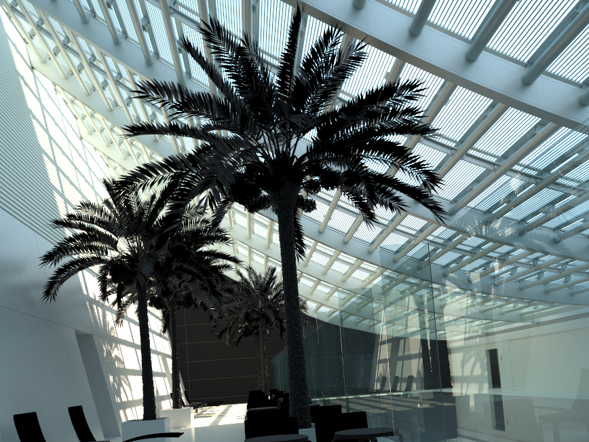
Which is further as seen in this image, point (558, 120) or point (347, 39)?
point (347, 39)

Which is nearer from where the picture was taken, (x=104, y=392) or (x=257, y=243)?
(x=104, y=392)

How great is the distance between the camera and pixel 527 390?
3873mm

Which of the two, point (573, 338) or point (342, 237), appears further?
point (342, 237)

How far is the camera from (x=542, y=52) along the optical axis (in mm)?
9636

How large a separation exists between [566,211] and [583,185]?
0.21 meters

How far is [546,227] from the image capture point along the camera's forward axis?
145 inches

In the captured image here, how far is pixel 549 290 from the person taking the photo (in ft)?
11.9

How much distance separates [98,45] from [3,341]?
8330mm

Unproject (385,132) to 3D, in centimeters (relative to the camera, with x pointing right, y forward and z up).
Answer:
(125, 856, 118)

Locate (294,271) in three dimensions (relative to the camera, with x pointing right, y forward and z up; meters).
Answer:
(0.01, 9.30, -0.80)

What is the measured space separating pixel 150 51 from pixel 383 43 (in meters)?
7.74

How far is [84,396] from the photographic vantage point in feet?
48.9

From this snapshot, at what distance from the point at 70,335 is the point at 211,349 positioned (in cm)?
2342

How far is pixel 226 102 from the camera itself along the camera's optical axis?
8540mm

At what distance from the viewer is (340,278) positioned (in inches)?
1076

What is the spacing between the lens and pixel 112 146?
28185 millimetres

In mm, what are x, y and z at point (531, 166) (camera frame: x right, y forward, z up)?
(1509, 3900, 333)

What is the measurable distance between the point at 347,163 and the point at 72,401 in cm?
957

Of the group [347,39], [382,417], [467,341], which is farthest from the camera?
[347,39]

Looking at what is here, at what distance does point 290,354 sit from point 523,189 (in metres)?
5.60

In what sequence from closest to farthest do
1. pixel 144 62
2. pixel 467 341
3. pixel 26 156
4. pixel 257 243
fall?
pixel 467 341 → pixel 144 62 → pixel 26 156 → pixel 257 243

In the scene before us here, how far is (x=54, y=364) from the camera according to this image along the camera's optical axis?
44.2 ft
